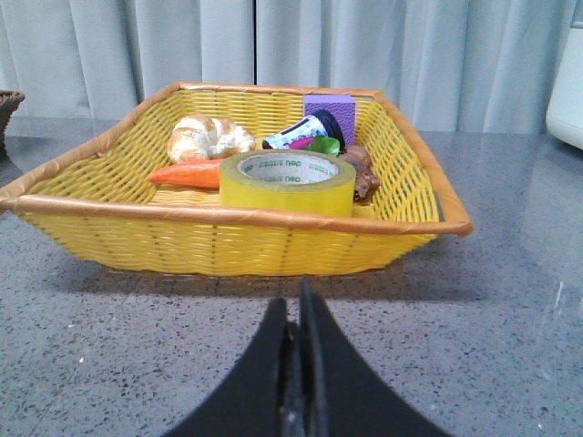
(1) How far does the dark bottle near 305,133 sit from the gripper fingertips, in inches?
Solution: 14.6 in
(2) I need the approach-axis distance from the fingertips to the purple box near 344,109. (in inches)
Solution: 16.9 in
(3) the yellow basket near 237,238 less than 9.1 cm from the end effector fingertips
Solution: nope
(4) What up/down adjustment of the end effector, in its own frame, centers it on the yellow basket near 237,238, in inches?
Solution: down: 1.8 in
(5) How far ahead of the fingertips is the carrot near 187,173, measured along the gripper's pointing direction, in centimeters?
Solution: 31.9 cm
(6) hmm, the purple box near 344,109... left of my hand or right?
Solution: right
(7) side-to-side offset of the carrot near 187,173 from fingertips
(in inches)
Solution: left: 4.1 in
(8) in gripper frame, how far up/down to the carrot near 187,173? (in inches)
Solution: down: 2.0 in
